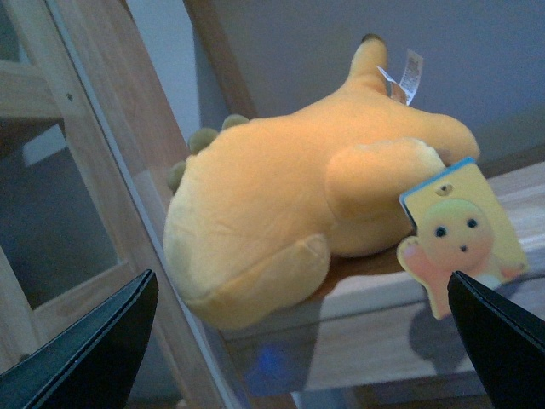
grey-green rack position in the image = not in frame
the surface at <519, 321> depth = 8 cm
Euclidean distance the surface at <125, 45> to the surface at <334, 135> = 19 cm
